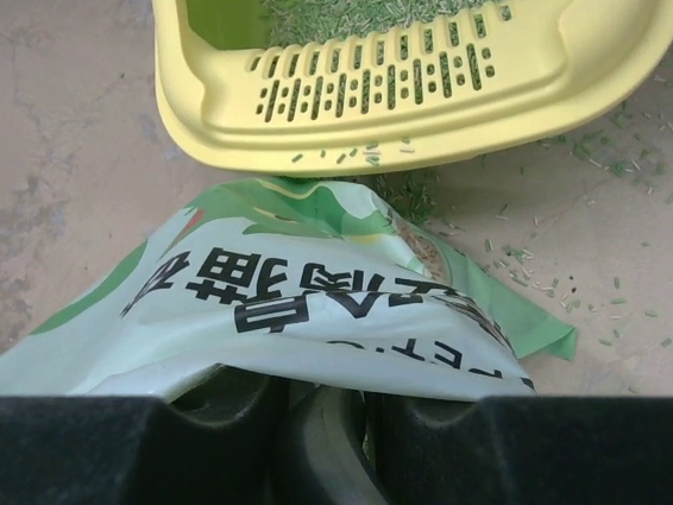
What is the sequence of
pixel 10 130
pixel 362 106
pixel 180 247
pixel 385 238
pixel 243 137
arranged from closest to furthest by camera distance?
pixel 180 247, pixel 385 238, pixel 362 106, pixel 243 137, pixel 10 130

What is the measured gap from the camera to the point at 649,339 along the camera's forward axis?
0.823ft

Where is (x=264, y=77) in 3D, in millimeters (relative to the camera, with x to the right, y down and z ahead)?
(-39, -94, 254)

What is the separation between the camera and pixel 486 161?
29.6cm

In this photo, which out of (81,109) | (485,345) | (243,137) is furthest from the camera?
(81,109)

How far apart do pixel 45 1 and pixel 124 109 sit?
17.6 centimetres

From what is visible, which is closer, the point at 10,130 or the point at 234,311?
the point at 234,311

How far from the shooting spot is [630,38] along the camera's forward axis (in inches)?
7.53

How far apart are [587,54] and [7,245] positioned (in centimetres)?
49.2

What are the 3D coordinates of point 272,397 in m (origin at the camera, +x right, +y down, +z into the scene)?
(-0.012, 0.026, 0.084)

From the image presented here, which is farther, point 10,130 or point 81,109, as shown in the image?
point 10,130

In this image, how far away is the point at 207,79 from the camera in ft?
0.843

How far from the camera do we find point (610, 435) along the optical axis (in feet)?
0.106

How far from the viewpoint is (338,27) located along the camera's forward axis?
1.104 feet

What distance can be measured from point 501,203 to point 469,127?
8.7cm

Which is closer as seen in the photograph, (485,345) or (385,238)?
(485,345)

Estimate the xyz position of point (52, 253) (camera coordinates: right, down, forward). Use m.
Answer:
(-0.257, 0.001, 0.419)

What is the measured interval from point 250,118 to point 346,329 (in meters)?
0.173

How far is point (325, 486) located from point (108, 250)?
1.237 ft

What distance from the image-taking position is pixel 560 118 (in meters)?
0.204

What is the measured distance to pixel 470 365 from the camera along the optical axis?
99mm

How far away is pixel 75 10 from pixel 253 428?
0.526 metres

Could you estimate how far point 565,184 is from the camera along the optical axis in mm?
278
